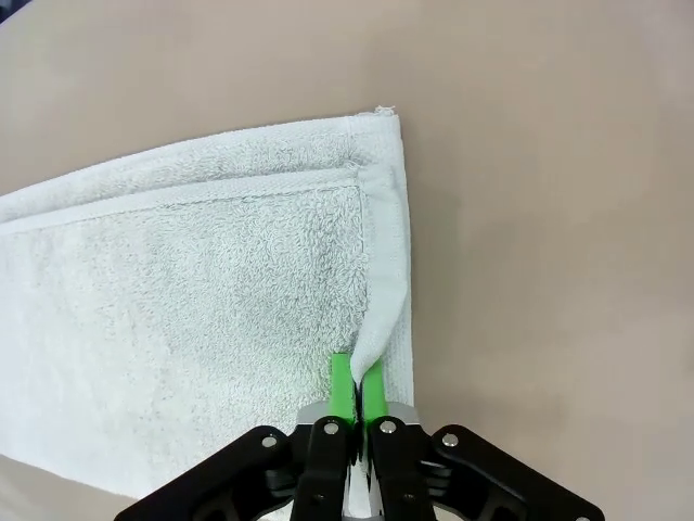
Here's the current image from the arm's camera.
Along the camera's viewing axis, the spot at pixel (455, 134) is 13.5 centimetres out.
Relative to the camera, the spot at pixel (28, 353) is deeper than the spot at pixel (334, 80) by 4.2 centimetres.
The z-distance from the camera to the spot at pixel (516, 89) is 12.8 centimetres.
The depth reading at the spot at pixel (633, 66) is 11.8 centimetres.
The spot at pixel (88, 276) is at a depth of 15.8 centimetres.
